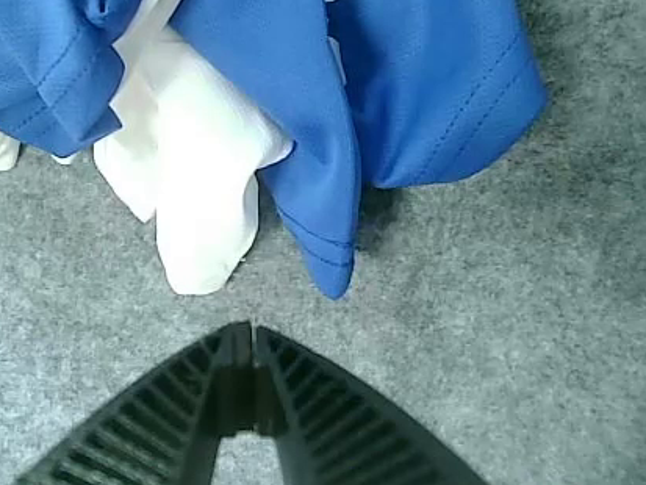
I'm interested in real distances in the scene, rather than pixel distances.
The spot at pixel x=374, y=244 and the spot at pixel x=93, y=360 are 4.8 inches apart.
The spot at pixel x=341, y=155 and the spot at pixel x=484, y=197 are 2.4 inches apart.
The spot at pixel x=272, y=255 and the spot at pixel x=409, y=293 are 2.0 inches apart.
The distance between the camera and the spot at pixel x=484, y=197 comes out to 9.3 inches.
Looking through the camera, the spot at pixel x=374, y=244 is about 9.7 inches away.
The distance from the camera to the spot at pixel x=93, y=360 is 10.9 inches.
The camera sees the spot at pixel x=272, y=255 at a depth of 10.1 inches.
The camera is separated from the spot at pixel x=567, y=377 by 9.1 inches.
